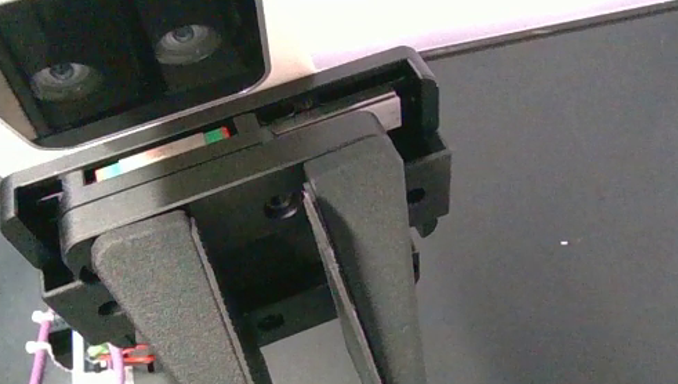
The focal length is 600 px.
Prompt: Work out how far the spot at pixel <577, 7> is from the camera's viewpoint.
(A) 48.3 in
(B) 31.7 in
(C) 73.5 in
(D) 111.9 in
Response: (B)

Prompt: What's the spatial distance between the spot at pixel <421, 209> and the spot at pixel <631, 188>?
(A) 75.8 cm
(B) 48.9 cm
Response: (B)

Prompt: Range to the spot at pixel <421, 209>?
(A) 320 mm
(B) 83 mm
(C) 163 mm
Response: (C)

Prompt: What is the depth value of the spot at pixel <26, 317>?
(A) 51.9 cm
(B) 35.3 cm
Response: (A)

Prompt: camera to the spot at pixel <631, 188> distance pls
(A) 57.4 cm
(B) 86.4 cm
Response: (A)

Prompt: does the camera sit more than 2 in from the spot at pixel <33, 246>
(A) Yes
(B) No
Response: (A)

